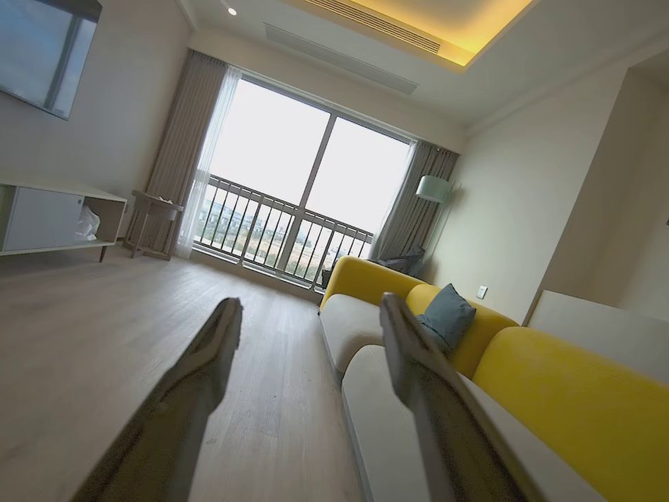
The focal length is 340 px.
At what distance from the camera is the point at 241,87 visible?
3.447 meters

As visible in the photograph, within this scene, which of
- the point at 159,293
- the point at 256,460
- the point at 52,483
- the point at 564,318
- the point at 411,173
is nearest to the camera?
the point at 52,483

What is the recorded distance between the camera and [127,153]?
2694 mm

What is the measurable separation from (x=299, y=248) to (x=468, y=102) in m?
2.042

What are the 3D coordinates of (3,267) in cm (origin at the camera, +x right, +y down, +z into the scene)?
(-171.2, 8.5, 162.5)

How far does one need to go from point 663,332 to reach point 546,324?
0.477 m

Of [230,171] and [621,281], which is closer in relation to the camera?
[621,281]

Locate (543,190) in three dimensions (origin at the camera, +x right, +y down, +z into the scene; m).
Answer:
(1.194, -0.344, 2.055)

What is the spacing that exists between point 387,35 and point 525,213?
1626mm

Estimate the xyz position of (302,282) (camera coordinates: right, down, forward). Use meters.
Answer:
(-0.327, 0.332, 3.562)

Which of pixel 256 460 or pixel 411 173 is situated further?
pixel 411 173

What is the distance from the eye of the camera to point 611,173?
178.2 cm

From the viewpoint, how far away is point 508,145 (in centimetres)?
266.1

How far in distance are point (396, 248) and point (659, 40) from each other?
2.303 metres

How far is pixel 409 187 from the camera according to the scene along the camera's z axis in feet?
11.476

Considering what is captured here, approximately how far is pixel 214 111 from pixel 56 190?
1992 millimetres

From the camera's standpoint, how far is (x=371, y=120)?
3436 mm

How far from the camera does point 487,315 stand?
5.368ft

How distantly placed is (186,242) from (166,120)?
1182mm

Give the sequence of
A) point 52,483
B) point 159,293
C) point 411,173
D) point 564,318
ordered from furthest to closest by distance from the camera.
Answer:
point 411,173
point 159,293
point 564,318
point 52,483

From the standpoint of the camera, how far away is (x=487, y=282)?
7.339 ft

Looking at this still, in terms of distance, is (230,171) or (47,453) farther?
(230,171)

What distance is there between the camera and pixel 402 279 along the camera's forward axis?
268.0cm
